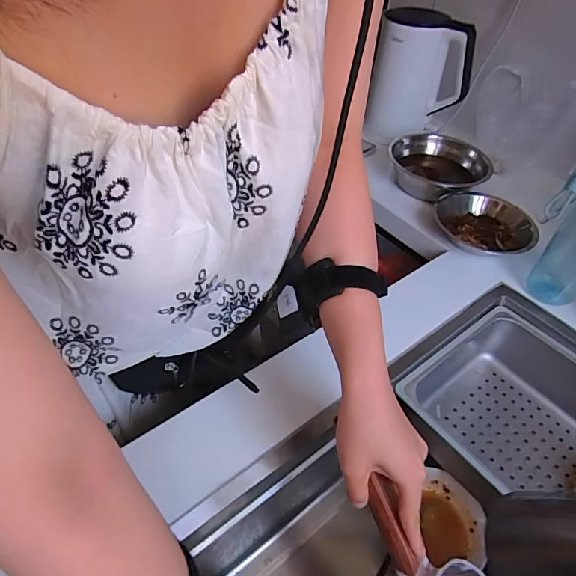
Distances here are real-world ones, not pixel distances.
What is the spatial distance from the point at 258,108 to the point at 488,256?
55.3 centimetres

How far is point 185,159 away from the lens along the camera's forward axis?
243mm

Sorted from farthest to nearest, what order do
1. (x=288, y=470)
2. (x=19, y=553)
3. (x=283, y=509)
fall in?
1. (x=283, y=509)
2. (x=288, y=470)
3. (x=19, y=553)

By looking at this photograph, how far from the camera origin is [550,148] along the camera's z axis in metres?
0.84

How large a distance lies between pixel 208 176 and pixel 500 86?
87.7cm

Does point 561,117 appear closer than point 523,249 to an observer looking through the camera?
No

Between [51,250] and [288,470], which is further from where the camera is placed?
[288,470]

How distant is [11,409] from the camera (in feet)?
0.63

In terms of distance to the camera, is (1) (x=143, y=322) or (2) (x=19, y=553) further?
(1) (x=143, y=322)

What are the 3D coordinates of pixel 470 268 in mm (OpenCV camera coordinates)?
(302, -32, 701)

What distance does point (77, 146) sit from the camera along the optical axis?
0.21 metres

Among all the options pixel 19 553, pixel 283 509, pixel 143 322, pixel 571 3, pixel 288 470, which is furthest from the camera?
pixel 571 3

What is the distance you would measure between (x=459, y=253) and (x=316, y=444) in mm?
417

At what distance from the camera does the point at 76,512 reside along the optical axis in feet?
0.76

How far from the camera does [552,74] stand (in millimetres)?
838

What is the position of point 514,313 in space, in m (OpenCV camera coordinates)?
(0.346, 0.040, 0.648)

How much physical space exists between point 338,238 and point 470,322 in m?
0.35

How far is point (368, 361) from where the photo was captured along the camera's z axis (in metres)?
0.36

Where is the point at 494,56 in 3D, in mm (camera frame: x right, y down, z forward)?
(430, -483, 883)

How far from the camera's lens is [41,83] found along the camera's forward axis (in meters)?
0.18

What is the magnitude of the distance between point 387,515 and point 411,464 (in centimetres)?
6.3

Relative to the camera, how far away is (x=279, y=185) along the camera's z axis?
0.30 metres

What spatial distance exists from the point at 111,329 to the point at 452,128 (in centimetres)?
95.1
